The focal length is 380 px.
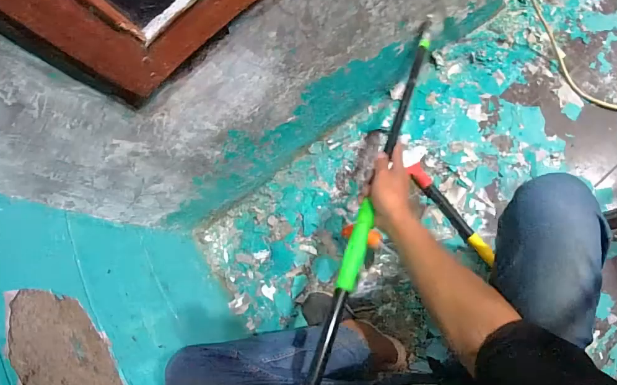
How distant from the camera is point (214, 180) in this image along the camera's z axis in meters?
0.84

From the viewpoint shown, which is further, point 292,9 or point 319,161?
point 319,161

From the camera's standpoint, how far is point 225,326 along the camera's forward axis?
852 mm

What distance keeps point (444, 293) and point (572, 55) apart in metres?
0.74

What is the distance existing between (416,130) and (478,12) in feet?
1.11

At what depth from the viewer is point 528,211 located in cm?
33.5

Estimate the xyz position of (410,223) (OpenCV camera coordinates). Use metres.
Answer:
(0.132, 0.041, 0.482)

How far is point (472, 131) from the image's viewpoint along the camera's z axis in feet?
2.67

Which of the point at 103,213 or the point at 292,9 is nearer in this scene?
the point at 292,9

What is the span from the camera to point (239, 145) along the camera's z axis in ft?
2.58

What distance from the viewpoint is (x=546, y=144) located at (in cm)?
74.0

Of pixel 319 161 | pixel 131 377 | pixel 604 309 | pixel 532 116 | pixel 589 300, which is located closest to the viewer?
pixel 589 300

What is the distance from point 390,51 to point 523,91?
342 millimetres

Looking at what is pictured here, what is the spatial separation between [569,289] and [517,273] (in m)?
0.06

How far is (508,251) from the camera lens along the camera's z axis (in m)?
0.37

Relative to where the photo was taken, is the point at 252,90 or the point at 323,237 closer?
the point at 252,90

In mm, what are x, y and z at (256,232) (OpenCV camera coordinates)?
(-133, 103, 965)

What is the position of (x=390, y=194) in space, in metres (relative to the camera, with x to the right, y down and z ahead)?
(0.112, 0.003, 0.518)

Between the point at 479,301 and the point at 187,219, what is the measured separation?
2.419 ft

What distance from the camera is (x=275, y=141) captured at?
852mm

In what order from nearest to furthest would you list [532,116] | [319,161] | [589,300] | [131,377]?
[589,300] → [131,377] → [532,116] → [319,161]

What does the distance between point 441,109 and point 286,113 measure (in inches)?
14.51

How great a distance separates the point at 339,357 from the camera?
0.69 meters
